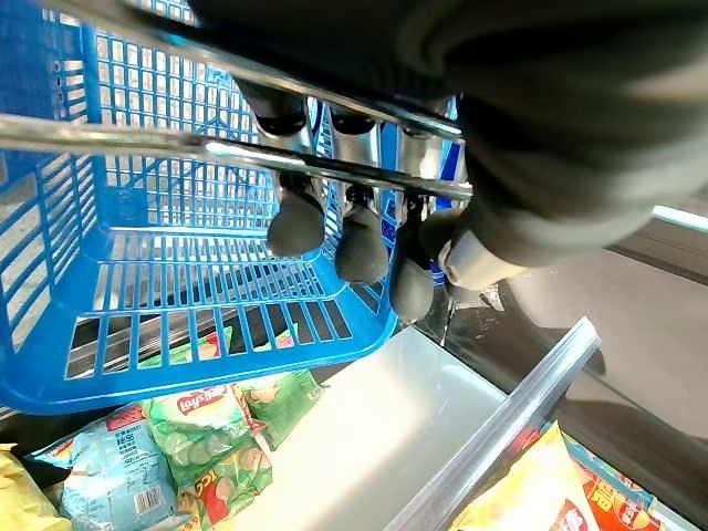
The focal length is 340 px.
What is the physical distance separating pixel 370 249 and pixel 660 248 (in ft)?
2.284

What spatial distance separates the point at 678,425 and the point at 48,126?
971 mm

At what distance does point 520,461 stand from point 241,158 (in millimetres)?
448

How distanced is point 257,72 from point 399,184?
5.7 centimetres

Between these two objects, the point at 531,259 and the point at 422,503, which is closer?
the point at 531,259

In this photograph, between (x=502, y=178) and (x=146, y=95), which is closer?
(x=502, y=178)

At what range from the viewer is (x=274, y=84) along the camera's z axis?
2.94 inches

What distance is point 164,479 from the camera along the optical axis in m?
0.475

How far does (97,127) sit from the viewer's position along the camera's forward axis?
0.080 m

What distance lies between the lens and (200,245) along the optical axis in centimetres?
36.2

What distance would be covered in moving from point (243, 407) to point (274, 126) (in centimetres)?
50.6

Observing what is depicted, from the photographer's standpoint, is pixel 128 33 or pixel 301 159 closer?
pixel 128 33

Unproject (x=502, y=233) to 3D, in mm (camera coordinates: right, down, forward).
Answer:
(33, -12, 79)

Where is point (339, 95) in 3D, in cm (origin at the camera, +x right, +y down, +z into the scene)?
(-0.5, -4.2, 7.7)

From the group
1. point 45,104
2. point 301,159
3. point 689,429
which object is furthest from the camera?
point 689,429

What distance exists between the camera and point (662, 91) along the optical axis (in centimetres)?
4.5

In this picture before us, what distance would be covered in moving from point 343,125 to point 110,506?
560mm

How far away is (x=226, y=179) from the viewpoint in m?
0.391

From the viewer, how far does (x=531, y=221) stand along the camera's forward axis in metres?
0.072

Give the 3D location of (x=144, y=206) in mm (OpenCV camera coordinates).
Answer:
(-221, -80, 355)

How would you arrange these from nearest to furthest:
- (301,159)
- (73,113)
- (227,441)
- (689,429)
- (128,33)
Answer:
(128,33) → (301,159) → (73,113) → (227,441) → (689,429)

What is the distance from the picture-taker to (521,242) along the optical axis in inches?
3.05

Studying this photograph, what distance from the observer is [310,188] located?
4.72 inches
